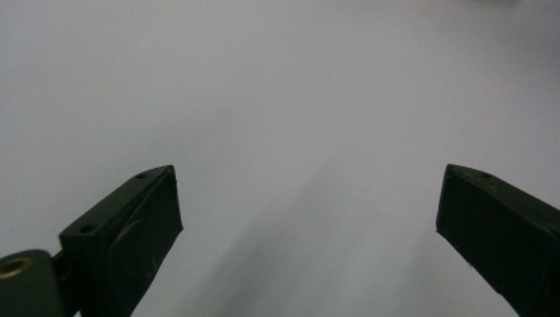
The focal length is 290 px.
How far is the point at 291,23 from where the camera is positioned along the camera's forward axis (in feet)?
0.85

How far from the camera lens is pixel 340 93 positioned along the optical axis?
21.3cm

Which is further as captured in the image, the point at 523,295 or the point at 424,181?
the point at 424,181

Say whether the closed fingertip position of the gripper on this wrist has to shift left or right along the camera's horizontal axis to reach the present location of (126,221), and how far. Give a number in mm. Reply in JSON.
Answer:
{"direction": "left", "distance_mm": 45}

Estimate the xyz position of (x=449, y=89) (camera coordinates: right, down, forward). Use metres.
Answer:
(0.134, -0.055, 0.225)

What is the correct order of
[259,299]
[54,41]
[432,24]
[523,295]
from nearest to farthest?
[523,295] < [259,299] < [54,41] < [432,24]

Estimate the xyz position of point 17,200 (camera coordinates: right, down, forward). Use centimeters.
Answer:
(-13.8, 2.2, 15.0)

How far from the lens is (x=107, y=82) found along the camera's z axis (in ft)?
0.66

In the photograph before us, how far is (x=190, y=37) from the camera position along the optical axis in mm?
236

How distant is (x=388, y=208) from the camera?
165 mm

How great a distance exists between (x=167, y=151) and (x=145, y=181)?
0.334 feet

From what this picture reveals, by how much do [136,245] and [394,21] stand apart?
0.955ft

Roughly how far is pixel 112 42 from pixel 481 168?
0.28 metres

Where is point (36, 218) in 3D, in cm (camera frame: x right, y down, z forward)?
(-12.5, 3.1, 14.6)

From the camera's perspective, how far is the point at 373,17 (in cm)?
27.3

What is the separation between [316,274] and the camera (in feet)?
0.47

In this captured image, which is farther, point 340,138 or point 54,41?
point 54,41

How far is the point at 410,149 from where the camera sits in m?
0.19

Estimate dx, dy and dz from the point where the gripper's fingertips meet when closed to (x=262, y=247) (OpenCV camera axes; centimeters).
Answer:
(-1.9, 3.8, 3.4)

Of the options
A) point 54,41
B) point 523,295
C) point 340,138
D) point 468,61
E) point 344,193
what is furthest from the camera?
point 468,61

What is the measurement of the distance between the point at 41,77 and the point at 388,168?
243 millimetres

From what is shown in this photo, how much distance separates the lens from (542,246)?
6.2 cm

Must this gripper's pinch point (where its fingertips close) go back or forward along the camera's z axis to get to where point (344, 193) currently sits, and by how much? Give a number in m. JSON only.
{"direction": "forward", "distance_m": 0.054}

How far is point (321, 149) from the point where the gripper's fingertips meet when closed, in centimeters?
7.3

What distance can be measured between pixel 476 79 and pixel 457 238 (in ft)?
0.66

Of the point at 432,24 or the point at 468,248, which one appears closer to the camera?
the point at 468,248

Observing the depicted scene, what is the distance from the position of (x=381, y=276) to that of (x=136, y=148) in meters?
0.16
